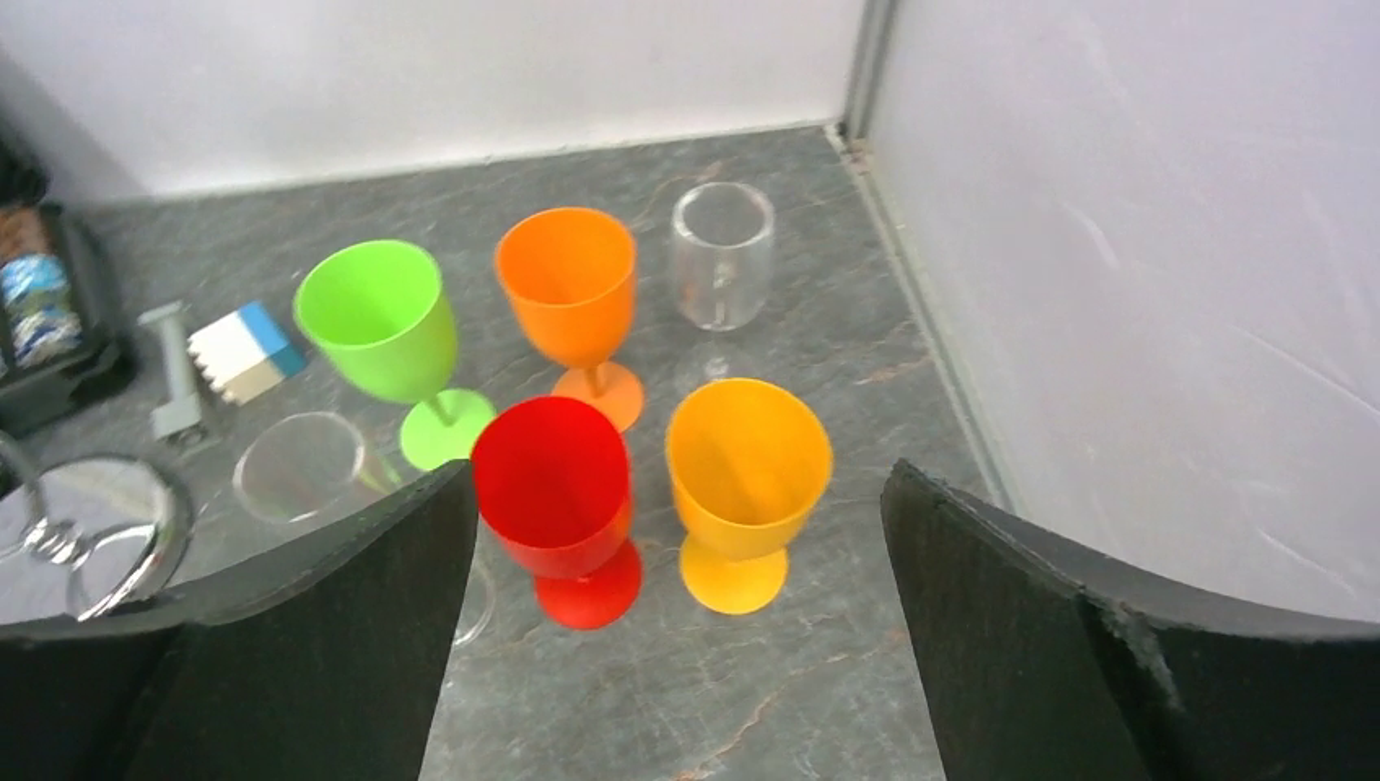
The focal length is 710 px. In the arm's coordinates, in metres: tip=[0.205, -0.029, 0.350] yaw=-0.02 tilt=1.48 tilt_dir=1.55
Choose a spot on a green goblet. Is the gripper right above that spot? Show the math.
Green goblet: at (371, 308)
Spot straight below the gripper: (696, 727)
Gap right in the picture: about -0.207 m
Gap up in the picture: about 0.228 m
Picture right, in the arm's axes = (cos(yaw), sin(yaw)) = (cos(-0.02), sin(-0.02)) = (1.000, -0.020)
Picture up, in the arm's axes = (-sin(yaw), cos(yaw)) = (0.020, 1.000)
Move = gap right * picture right + gap up * picture up = -0.207 * (1.000, -0.020) + 0.228 * (0.020, 1.000) = (-0.202, 0.232) m
Target = tip + move = (0.205, -0.029) + (-0.202, 0.232) = (0.003, 0.203) m
Length of the move = sqrt((-0.202)^2 + 0.232^2) = 0.308 m
Lined up (within 0.02 m)? 0.308 >= 0.02, so no
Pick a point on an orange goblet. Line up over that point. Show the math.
Orange goblet: at (567, 251)
Spot straight below the gripper: (696, 727)
Gap right in the picture: about -0.081 m
Gap up in the picture: about 0.264 m
Picture right, in the arm's axes = (cos(yaw), sin(yaw)) = (cos(-0.02), sin(-0.02)) = (1.000, -0.020)
Picture up, in the arm's axes = (-sin(yaw), cos(yaw)) = (0.020, 1.000)
Move = gap right * picture right + gap up * picture up = -0.081 * (1.000, -0.020) + 0.264 * (0.020, 1.000) = (-0.076, 0.266) m
Target = tip + move = (0.205, -0.029) + (-0.076, 0.266) = (0.129, 0.237) m
Length of the move = sqrt((-0.076)^2 + 0.266^2) = 0.277 m
Lined up before the move (within 0.02 m)? 0.277 >= 0.02, so no
